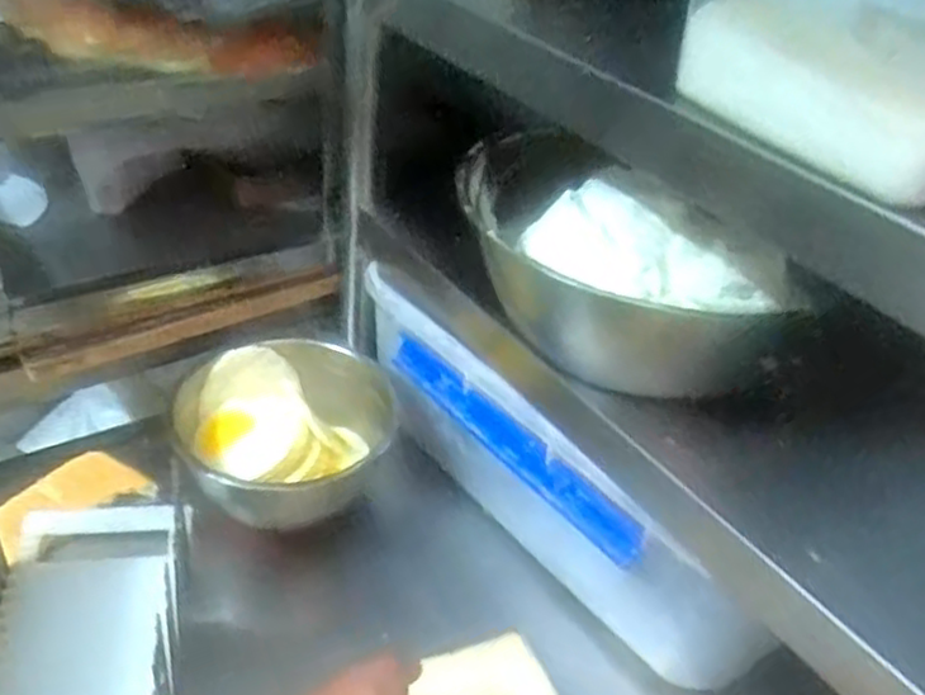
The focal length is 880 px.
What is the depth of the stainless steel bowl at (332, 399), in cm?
70.4
